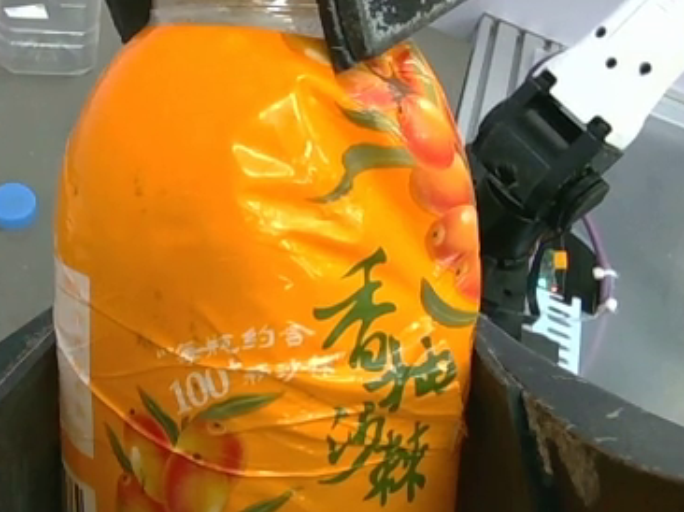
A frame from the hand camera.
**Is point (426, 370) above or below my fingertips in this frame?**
below

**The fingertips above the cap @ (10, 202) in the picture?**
no

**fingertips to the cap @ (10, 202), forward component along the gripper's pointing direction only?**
24.8 centimeters

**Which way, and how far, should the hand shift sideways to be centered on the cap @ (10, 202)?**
17.2 centimeters to the left

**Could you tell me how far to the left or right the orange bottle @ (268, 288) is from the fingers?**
0.1 centimeters to the right

